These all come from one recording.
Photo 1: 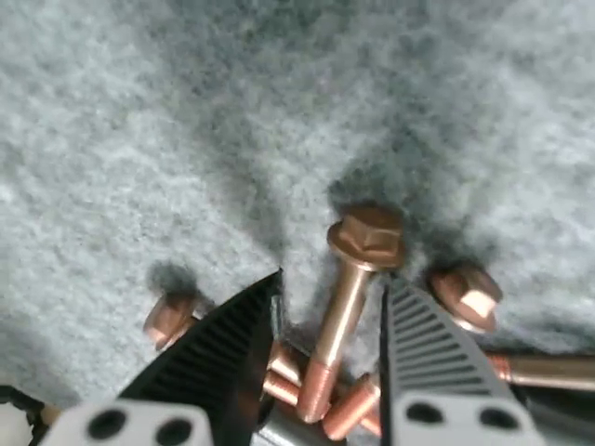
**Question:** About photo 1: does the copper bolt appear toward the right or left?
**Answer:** right

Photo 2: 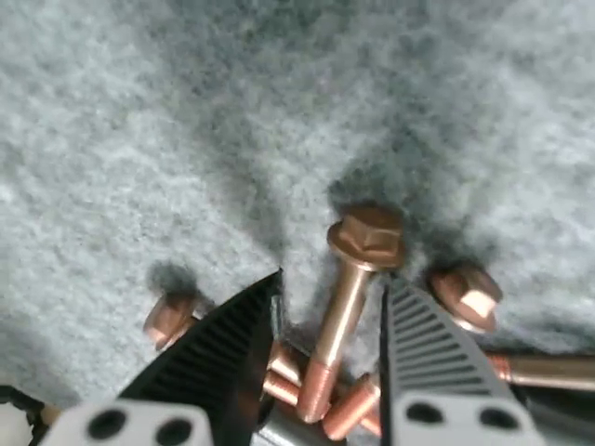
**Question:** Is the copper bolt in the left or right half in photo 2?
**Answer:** right

